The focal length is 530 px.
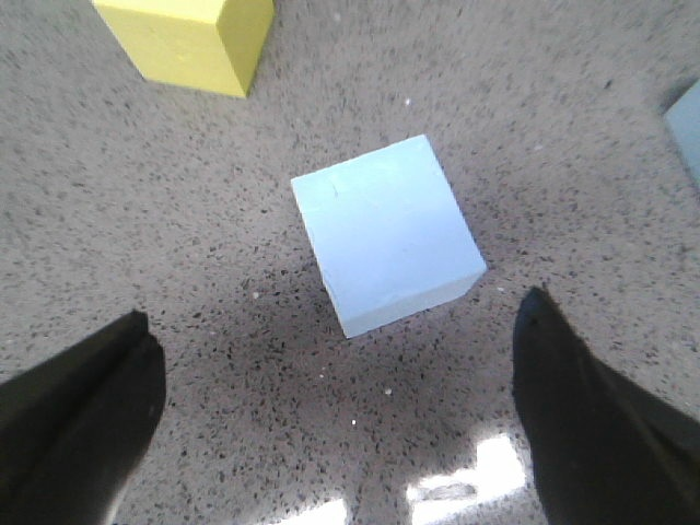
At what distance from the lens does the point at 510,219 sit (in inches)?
10.50

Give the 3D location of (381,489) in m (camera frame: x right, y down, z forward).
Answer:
(0.013, 0.109, 0.234)

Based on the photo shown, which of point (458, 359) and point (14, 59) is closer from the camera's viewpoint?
point (458, 359)

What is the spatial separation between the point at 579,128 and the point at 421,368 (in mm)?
148

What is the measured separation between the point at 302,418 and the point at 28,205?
0.589 ft

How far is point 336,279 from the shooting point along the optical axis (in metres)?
0.202

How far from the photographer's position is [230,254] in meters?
0.268

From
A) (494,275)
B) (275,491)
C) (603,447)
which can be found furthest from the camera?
(494,275)

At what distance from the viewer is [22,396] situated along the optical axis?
6.9cm

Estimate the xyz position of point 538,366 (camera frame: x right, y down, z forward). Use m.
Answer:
(0.033, 0.023, 0.095)

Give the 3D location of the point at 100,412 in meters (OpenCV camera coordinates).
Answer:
(-0.037, 0.026, 0.080)

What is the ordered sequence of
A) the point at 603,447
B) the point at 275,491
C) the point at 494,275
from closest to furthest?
1. the point at 603,447
2. the point at 275,491
3. the point at 494,275

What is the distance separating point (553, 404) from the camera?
8.8cm

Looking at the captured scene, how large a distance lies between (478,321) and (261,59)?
183mm

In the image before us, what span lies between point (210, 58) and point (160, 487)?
200mm

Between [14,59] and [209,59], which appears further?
[14,59]

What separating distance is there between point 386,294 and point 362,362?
0.063 m

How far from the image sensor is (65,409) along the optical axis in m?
0.072

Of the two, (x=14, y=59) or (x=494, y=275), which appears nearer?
(x=494, y=275)

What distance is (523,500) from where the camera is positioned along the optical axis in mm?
230

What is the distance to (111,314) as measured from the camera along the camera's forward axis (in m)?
0.261

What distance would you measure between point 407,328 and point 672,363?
0.119 metres

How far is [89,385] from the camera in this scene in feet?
0.255
